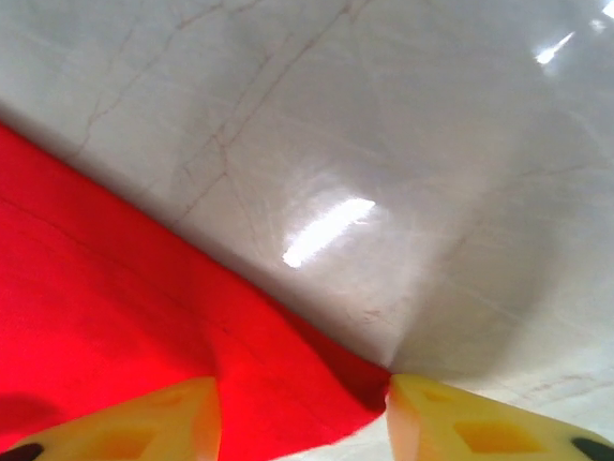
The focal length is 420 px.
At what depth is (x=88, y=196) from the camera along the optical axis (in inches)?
2.71

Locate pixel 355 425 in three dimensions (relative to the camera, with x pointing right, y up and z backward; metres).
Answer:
(0.011, -0.046, -0.098)

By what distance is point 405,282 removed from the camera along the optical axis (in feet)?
0.24

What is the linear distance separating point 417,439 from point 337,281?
3.0cm

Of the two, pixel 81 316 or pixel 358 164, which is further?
pixel 81 316

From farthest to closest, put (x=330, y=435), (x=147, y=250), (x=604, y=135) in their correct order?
(x=330, y=435) → (x=147, y=250) → (x=604, y=135)

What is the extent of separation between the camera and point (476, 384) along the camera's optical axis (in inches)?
3.58

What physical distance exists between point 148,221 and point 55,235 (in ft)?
0.06

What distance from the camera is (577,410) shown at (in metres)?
0.09

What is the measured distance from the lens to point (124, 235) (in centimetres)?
7.3

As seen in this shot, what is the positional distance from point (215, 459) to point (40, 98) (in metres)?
0.08

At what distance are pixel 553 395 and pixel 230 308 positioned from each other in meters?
0.07

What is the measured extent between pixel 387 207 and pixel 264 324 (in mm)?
35

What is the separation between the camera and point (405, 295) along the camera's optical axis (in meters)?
0.08

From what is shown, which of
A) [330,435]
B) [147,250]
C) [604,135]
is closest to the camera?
[604,135]

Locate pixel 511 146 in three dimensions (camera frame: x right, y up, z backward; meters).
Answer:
(0.027, 0.011, -0.056)

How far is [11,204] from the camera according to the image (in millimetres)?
71

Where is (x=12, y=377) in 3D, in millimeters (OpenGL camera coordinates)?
(-77, -39, -106)

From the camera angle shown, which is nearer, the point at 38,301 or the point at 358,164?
the point at 358,164

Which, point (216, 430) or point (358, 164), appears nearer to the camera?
point (358, 164)

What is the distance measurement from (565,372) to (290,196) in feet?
0.22

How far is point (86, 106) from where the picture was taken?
0.06m

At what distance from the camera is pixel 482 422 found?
69 mm
